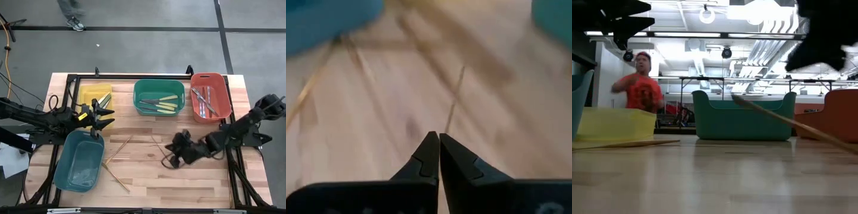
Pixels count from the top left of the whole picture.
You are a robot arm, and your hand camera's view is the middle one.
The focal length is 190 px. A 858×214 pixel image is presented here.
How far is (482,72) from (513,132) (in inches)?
3.62

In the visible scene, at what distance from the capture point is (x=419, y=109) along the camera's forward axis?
0.257 metres

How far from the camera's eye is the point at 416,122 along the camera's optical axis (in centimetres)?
24.9

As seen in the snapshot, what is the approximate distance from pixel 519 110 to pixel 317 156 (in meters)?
0.263

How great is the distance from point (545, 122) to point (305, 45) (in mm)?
413

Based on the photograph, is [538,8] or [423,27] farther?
[423,27]

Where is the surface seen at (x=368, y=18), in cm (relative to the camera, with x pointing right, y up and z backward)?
(-11.6, 16.8, -36.1)

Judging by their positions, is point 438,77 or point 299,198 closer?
point 299,198

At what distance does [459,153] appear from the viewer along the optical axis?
0.079 meters

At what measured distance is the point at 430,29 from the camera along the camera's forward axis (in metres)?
0.328

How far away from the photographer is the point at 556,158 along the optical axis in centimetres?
19.7

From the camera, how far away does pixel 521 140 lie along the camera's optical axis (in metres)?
0.212

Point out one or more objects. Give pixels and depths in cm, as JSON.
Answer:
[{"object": "thin tan wooden utensil", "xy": [454, 97], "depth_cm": 25.5}]

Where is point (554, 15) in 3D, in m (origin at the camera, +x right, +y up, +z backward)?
(0.154, 0.113, -0.240)

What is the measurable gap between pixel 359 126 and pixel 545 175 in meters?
0.225

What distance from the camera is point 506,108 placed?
0.234 metres

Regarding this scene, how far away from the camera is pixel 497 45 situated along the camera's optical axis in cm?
28.2

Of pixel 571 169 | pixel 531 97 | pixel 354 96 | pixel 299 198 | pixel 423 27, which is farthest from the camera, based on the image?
pixel 423 27
